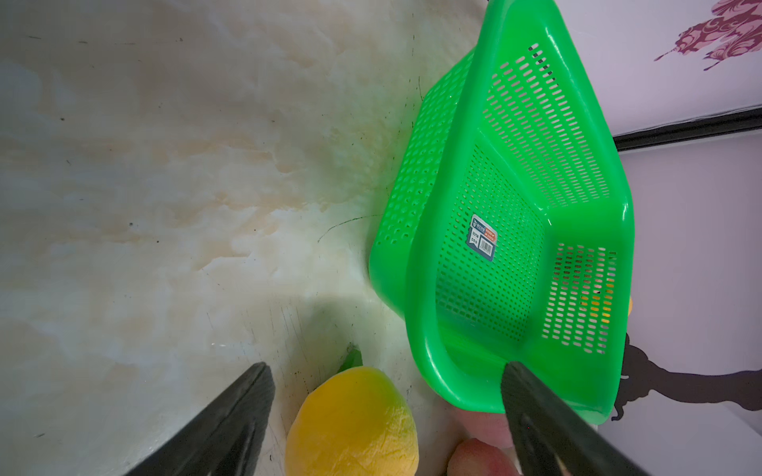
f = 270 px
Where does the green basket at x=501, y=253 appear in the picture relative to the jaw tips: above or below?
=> above
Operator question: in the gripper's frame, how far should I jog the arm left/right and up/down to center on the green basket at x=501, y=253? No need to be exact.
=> right: 15 centimeters and down: 8 centimeters
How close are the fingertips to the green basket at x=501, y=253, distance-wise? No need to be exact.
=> 27 centimeters
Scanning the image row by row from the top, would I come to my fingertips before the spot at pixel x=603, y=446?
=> yes
